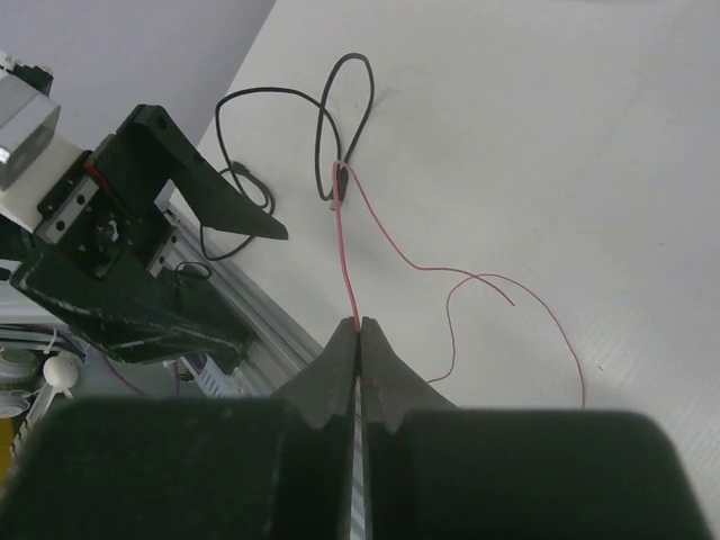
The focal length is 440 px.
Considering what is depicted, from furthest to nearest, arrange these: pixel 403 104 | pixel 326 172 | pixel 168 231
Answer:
1. pixel 326 172
2. pixel 403 104
3. pixel 168 231

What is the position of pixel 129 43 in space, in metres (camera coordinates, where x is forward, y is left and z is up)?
(0.674, 0.359, 0.361)

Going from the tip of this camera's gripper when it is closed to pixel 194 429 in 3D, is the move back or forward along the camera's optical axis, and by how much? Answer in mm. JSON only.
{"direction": "back", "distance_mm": 117}

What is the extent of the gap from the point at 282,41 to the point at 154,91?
0.777 ft

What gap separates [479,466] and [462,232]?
16.87 inches

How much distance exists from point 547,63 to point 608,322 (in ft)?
0.86

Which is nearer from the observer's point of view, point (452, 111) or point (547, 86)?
point (547, 86)

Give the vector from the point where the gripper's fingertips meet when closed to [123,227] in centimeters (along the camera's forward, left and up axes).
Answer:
(14.0, 15.7, 5.0)

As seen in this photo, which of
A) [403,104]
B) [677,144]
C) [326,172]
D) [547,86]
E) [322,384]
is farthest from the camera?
[326,172]

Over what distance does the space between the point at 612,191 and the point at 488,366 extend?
18.7 centimetres

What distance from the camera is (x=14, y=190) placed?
0.751ft

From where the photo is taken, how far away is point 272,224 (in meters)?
0.33

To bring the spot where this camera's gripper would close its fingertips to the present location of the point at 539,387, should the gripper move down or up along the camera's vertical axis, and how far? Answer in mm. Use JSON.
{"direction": "down", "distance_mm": 78}

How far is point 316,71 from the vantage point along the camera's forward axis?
0.62m

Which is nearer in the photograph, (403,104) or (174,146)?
(174,146)

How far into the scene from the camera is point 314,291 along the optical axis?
0.54m

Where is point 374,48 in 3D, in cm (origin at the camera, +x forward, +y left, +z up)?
(56.9, -1.7, 29.6)

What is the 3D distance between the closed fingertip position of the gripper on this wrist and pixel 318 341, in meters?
0.37

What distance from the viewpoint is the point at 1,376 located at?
33.34 inches

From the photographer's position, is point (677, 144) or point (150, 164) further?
point (677, 144)

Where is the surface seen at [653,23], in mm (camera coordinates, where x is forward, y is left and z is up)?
(388, -260, 226)

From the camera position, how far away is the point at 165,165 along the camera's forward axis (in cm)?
30.2

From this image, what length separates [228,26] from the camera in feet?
2.49

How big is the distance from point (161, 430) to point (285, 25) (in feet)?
2.55

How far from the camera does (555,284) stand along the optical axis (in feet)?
1.27

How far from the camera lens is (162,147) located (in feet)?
0.94

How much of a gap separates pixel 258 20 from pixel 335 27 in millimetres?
249
